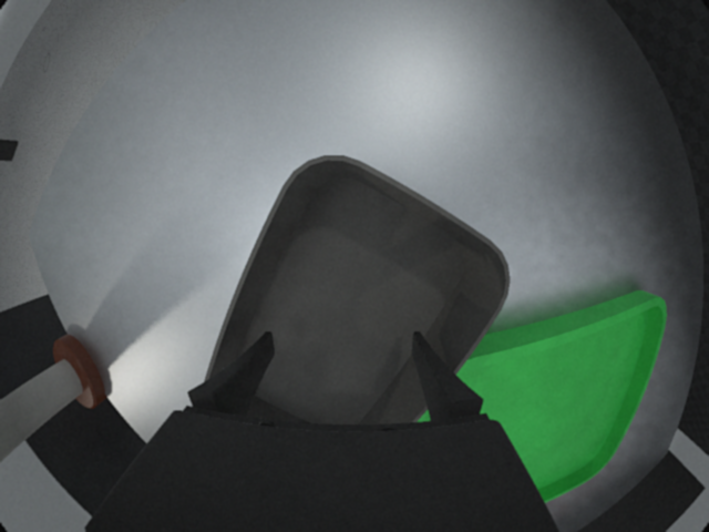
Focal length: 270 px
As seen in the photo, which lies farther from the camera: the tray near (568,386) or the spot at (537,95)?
The tray near (568,386)
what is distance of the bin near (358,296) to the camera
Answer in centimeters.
15.5 centimeters
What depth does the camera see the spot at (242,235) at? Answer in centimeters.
15.4 centimeters
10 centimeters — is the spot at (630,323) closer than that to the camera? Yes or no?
No
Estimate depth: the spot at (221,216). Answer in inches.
6.0 inches
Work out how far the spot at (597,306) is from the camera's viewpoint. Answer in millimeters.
152 millimeters
